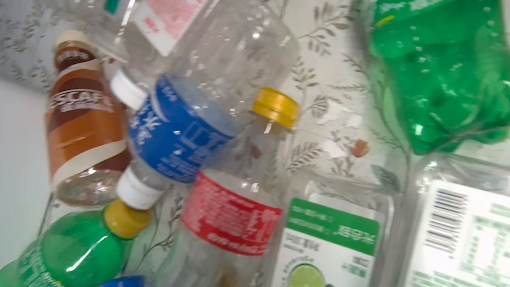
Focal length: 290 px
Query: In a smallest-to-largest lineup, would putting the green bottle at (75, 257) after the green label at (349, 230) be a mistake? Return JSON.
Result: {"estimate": "no"}
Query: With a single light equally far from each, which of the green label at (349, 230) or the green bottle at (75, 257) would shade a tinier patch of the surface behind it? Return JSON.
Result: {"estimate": "the green label"}
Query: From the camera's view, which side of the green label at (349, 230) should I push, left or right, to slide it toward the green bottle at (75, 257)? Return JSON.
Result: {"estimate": "right"}
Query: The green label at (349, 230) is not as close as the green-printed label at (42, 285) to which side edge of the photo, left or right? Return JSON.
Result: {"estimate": "left"}
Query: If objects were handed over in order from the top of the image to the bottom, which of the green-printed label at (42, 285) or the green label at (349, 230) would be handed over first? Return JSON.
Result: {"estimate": "the green label"}
